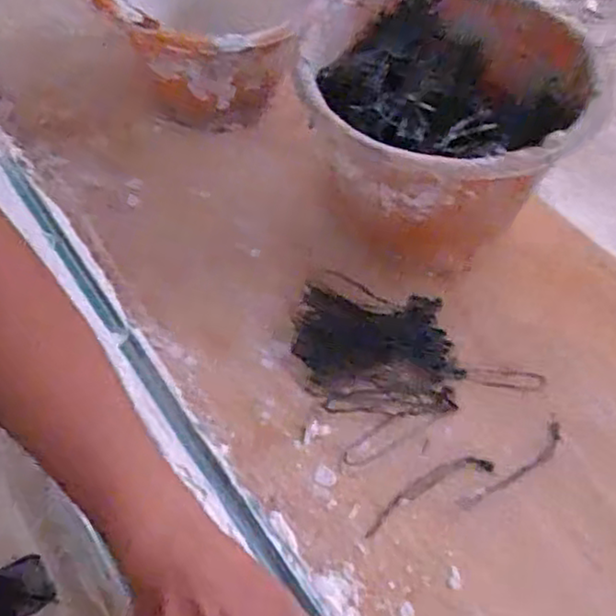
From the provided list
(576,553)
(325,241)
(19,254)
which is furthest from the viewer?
(325,241)

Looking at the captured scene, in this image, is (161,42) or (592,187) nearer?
(161,42)

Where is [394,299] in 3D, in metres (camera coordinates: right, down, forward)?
(0.084, -0.009, 0.674)

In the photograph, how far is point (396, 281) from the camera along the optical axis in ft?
2.220

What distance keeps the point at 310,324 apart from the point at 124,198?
0.261 metres

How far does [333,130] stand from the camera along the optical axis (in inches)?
22.15

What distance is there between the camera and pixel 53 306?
41.2cm

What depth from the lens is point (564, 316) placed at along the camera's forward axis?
67.1 cm

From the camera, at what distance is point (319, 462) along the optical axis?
59.6 centimetres

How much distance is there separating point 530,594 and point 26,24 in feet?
3.221

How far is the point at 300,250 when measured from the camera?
2.339 feet

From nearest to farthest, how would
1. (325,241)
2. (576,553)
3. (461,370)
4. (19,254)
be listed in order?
(19,254), (576,553), (461,370), (325,241)

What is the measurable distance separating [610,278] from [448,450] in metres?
0.259

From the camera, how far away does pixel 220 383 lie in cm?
63.8

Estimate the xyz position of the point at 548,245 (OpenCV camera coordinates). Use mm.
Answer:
(243, -63, 699)

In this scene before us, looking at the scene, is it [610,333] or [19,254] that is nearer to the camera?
[19,254]

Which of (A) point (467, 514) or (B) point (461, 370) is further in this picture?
(B) point (461, 370)

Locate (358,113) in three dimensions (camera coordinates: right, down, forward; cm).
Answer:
(4.3, -16.6, 58.9)

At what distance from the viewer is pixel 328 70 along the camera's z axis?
0.658 meters

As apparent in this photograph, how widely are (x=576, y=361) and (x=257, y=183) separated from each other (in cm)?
38.4

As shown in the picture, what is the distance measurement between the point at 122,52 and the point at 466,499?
736 millimetres

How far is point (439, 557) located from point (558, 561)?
0.094 metres

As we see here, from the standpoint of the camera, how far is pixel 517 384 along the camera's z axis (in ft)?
2.105
